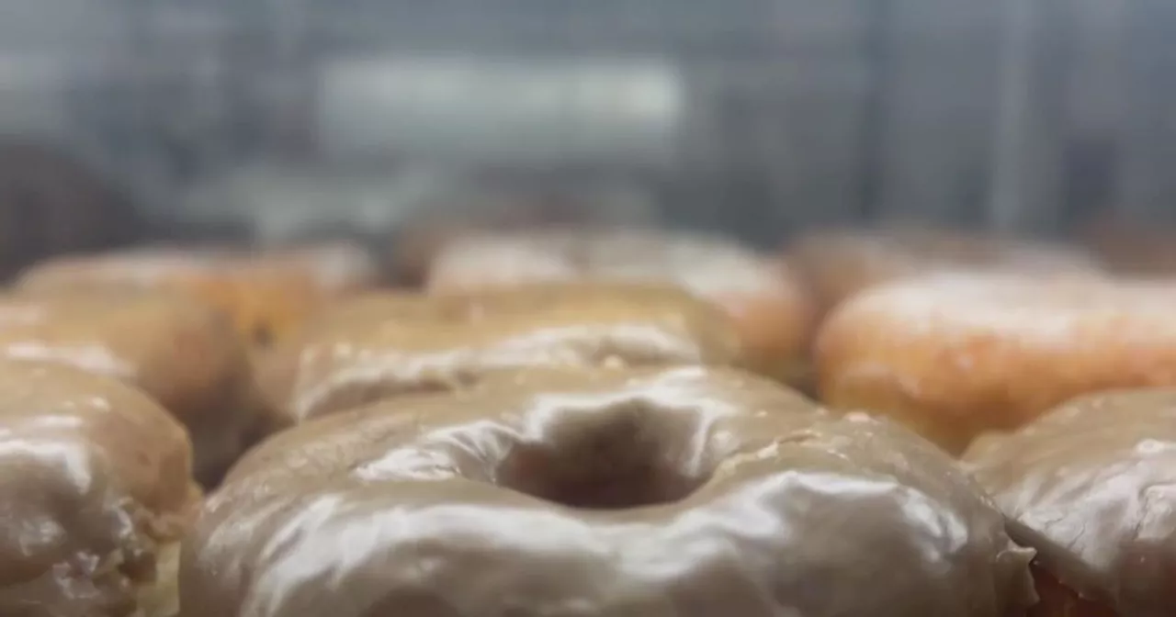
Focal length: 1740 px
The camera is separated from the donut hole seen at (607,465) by 20.2 centimeters.
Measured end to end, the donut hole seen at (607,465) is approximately 2.4 centimeters.
